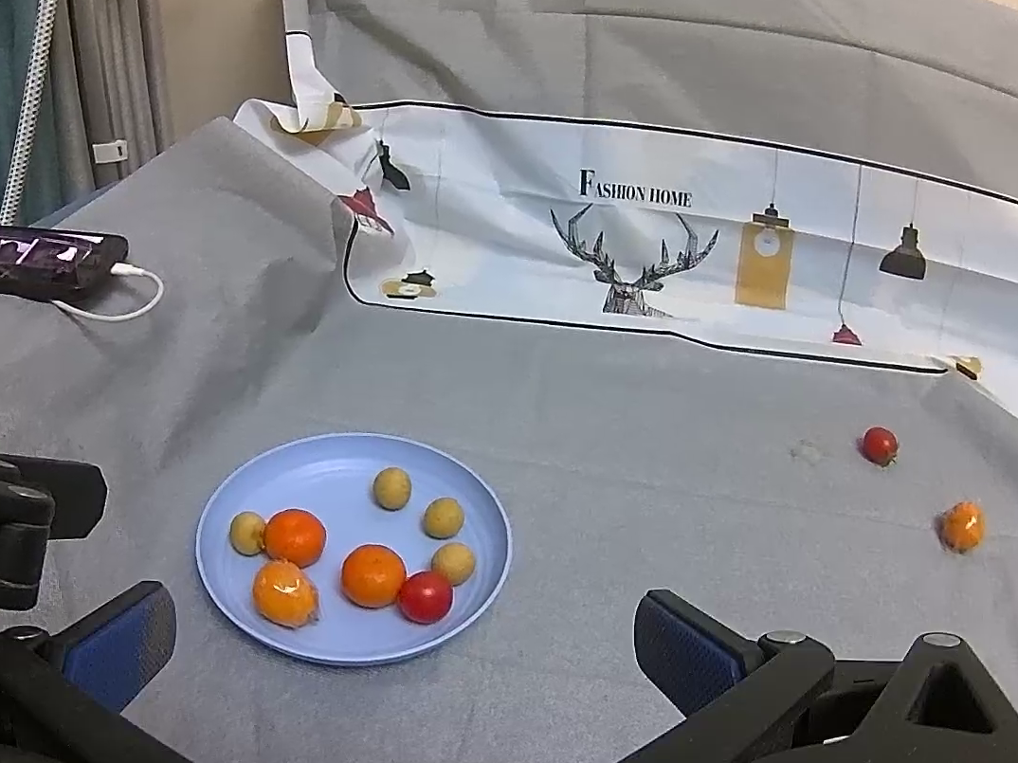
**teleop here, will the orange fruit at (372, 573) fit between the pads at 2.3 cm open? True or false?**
false

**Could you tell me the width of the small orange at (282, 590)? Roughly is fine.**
approx. 4 cm

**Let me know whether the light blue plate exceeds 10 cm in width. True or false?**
true

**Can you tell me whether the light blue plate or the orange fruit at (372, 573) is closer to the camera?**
the orange fruit

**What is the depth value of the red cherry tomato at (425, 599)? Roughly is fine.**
approx. 40 cm

